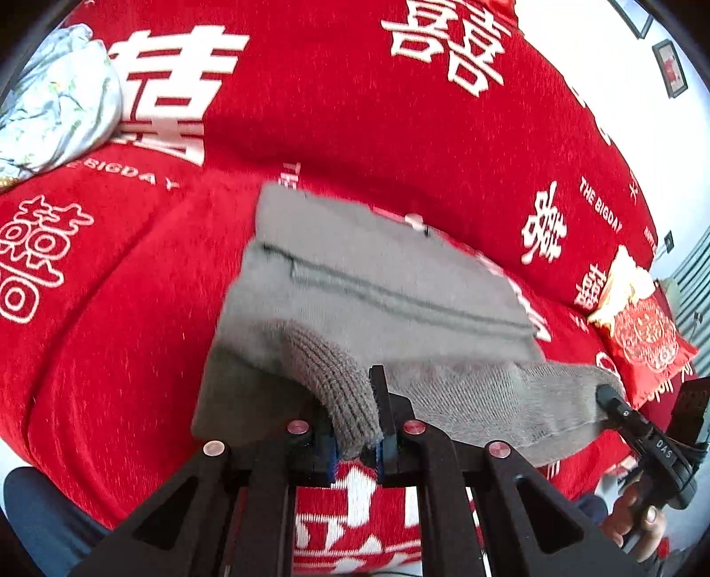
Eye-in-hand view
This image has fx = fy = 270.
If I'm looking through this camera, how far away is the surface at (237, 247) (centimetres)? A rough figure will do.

26 cm.

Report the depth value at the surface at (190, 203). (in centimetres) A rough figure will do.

31 cm.

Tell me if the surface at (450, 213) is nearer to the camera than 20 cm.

No.

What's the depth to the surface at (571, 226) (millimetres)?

555 mm.

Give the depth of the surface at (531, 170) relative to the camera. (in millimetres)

458 mm.

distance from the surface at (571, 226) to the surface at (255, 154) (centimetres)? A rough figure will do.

77 cm.

